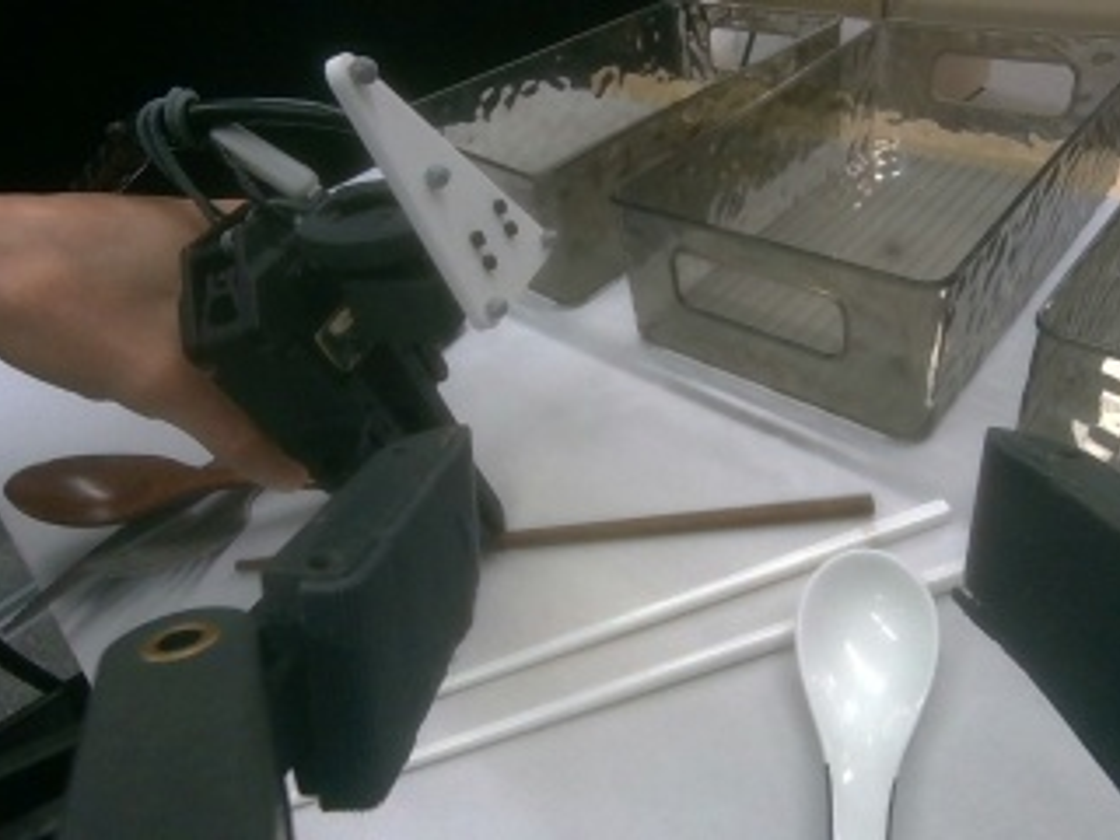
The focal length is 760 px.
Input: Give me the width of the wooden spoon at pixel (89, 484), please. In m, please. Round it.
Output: It measures about 0.03 m.
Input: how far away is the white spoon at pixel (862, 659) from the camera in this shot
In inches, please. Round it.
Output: Depth: 9 in.
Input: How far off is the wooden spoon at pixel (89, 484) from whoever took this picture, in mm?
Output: Roughly 304 mm.
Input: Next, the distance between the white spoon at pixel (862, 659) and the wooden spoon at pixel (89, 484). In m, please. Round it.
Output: ~0.30 m
